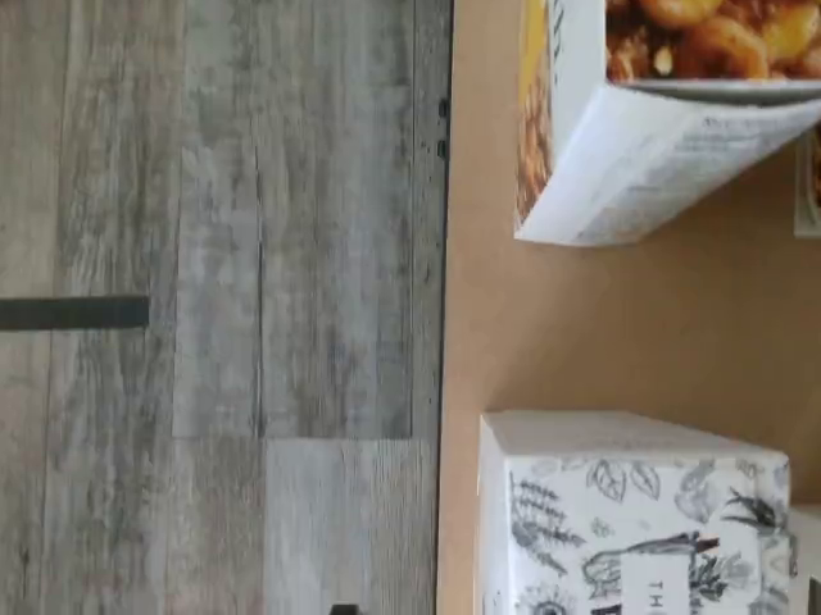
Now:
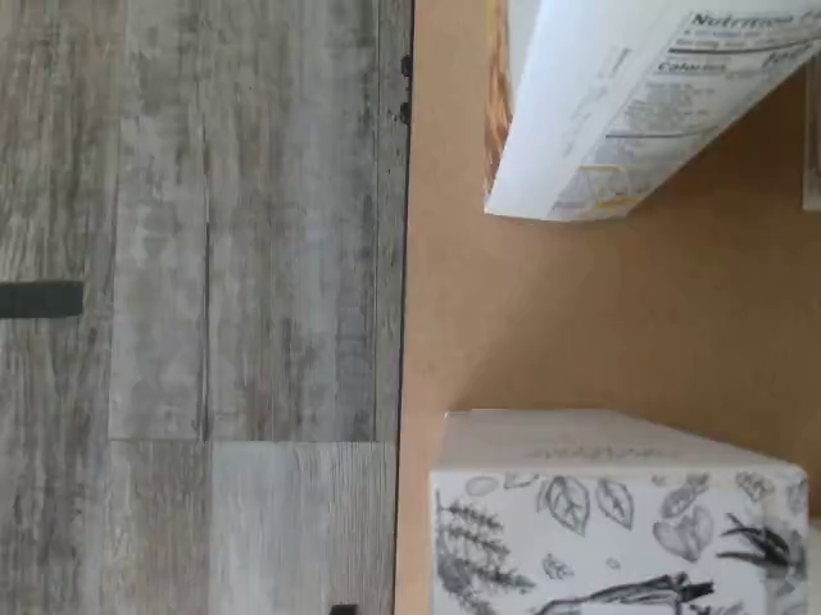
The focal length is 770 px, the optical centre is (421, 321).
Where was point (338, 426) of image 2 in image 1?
[378, 424]
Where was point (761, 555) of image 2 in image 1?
[754, 518]
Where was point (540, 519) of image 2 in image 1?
[590, 492]
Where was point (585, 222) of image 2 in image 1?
[602, 246]
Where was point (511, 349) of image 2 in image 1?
[538, 357]
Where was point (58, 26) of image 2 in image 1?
[123, 64]
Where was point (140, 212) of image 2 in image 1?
[200, 233]
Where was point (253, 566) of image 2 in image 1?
[303, 550]
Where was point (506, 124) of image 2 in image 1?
[544, 176]
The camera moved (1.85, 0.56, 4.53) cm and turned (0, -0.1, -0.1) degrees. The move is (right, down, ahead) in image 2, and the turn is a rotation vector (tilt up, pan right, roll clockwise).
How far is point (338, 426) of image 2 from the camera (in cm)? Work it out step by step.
Same point in image 1: (378, 424)
Lens distortion: small
With the camera's turn undone = (378, 424) rotated by (0, 0.1, 0.1) degrees = (379, 424)
Parallax in x = 379 - 338 = 41 px
Pixels from centre = 379 - 421 = -42 px
Depth = (focal length × move right - pixels from centre × move ahead) / parallax = (770 × 1.85 - (-42) × 4.53) / 41 = (1424.5 - (-190.26)) / 41 = 1614.76 / 41 = 39.4 cm
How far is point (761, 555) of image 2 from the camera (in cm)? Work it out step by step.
Same point in image 1: (754, 518)
Lens distortion: small
With the camera's turn undone = (754, 518) rotated by (0, 0.1, 0.1) degrees = (755, 519)
Parallax in y = 519 - 555 = -36 px
Pixels from centre = 519 - 321 = 198 px
Depth = (focal length × move down - pixels from centre × move ahead) / parallax = (770 × 0.56 - 198 × 4.53) / (-36) = (431.2 - 896.94) / (-36) = -465.74 / (-36) = 12.9 cm
